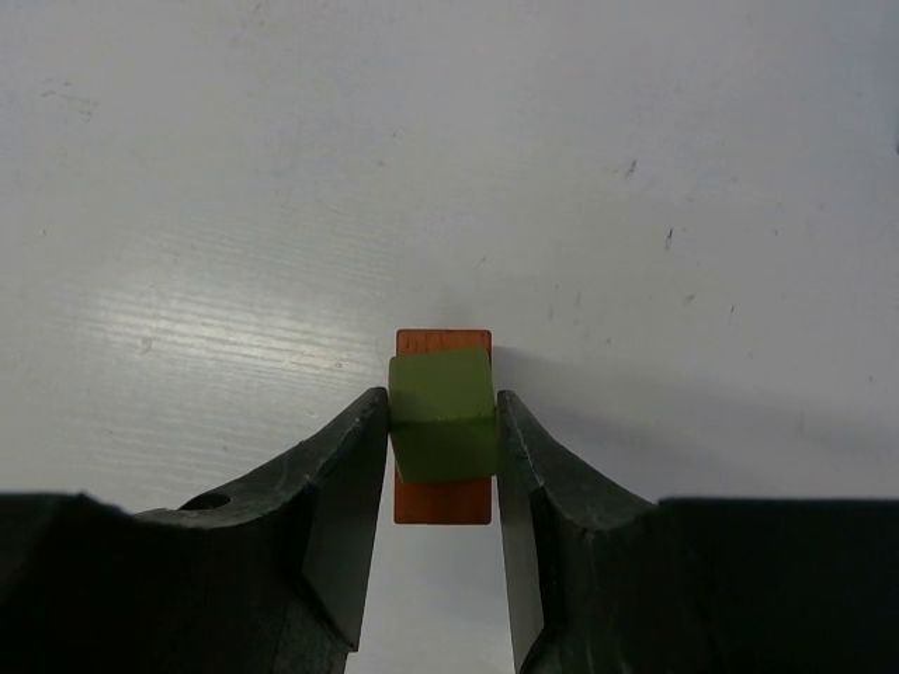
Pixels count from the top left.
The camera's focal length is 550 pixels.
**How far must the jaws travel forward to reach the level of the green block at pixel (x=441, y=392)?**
roughly 0.006 m

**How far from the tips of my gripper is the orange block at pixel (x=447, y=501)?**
roughly 0.037 m

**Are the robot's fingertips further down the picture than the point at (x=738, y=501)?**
no

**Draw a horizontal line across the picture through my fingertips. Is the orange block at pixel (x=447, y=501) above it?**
no

